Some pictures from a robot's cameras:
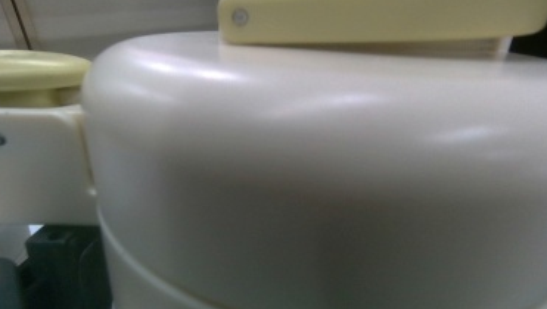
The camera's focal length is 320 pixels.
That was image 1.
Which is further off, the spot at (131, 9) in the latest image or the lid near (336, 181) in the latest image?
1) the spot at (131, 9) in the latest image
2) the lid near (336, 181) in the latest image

1)

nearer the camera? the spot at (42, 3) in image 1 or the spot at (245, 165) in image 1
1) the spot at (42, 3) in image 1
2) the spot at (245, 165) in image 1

2)

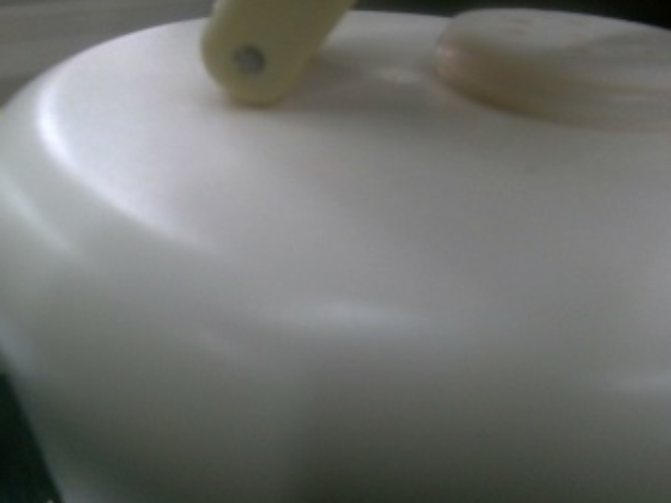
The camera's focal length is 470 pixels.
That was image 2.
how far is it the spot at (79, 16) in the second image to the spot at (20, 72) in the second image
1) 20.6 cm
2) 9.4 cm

1)

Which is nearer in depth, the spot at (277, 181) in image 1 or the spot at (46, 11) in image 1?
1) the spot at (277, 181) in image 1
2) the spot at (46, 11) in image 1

1)

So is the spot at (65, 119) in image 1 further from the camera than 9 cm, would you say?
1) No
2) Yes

1)

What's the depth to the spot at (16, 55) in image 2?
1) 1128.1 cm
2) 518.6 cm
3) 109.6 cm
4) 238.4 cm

3)

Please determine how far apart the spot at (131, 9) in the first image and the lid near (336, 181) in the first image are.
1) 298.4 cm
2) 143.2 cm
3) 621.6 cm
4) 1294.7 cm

2)

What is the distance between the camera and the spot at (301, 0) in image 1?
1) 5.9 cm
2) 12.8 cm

1)

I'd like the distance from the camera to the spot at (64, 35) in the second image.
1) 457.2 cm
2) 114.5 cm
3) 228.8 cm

2)

